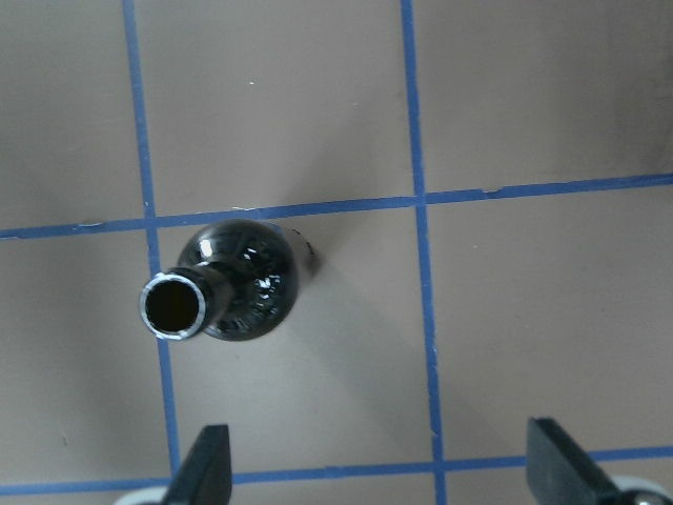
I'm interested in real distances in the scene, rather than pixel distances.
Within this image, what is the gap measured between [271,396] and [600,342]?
11.69 inches

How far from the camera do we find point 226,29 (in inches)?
16.74

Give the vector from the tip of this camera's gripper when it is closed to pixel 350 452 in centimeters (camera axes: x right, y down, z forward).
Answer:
(-0.4, 12.6, 28.2)

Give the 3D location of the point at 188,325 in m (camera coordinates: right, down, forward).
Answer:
(-0.060, 0.030, 0.190)

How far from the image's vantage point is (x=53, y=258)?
0.444 metres

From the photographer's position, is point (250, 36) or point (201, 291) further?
point (250, 36)

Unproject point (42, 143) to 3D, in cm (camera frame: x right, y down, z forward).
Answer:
(-27.2, -9.5, 43.8)

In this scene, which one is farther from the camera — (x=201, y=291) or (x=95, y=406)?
(x=95, y=406)

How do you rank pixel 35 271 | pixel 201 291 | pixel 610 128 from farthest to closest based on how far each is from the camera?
1. pixel 35 271
2. pixel 610 128
3. pixel 201 291

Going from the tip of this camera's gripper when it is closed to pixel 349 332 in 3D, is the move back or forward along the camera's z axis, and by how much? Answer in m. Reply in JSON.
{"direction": "forward", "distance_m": 0.276}

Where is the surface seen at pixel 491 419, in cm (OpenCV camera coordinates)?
(13.3, 15.2, 43.5)

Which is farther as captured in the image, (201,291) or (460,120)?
(460,120)

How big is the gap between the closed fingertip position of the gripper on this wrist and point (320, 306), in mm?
278

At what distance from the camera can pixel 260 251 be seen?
27.5 centimetres

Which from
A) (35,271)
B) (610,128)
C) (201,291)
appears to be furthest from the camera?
(35,271)

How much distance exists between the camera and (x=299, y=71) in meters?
0.425

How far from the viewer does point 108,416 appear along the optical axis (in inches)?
17.75

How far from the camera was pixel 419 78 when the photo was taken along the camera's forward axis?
420 mm

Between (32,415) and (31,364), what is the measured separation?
0.159 ft

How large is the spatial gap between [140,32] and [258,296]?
30.4cm

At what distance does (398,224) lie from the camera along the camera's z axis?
42.8 cm

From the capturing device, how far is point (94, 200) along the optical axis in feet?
1.441

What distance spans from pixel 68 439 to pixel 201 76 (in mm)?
358

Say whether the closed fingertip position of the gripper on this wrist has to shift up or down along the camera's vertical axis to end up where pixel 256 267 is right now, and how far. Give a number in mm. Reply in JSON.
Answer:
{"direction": "up", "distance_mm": 50}

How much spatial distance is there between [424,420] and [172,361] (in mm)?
235

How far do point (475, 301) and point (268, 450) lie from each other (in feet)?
0.762

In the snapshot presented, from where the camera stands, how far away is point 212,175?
433mm
